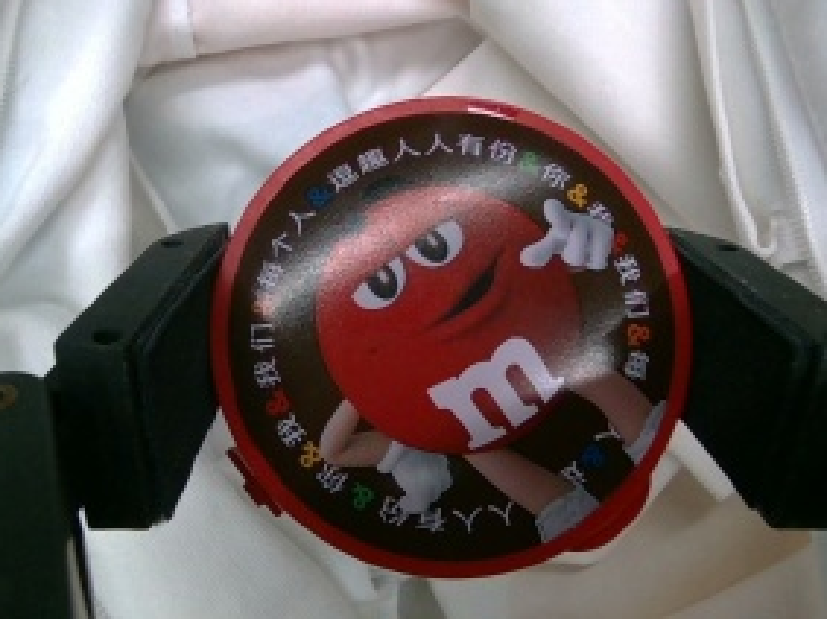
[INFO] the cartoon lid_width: 6.6cm
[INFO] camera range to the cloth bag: 17.1cm
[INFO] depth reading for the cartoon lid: 8.7cm
